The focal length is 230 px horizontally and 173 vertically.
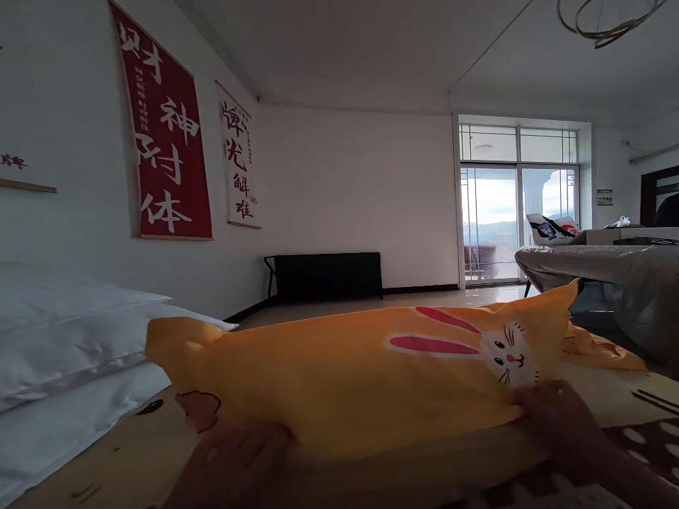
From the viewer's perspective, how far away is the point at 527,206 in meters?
3.91

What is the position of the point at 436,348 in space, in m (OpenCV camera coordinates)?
(0.138, 0.182, 0.307)

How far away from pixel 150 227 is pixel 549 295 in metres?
1.90

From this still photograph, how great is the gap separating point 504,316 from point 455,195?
2.61m

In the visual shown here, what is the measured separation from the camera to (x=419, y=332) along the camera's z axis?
0.32 m

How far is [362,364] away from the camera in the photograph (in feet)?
1.00

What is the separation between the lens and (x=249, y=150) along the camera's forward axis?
2502 millimetres

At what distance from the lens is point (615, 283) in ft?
2.51

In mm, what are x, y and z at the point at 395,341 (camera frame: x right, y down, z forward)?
(81, 167, 320)

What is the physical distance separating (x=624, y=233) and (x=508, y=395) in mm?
1401

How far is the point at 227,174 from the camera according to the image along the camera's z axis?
7.270ft

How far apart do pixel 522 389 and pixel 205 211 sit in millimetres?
2166

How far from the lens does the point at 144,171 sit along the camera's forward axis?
1552 mm

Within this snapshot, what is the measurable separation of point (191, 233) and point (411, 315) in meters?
1.88

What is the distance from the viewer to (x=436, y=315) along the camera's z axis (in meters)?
0.34

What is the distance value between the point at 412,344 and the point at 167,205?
1.83 meters

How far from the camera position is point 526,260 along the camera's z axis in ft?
4.51

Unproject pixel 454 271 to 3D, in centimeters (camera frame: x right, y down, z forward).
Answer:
(139.3, 28.0, 254.7)
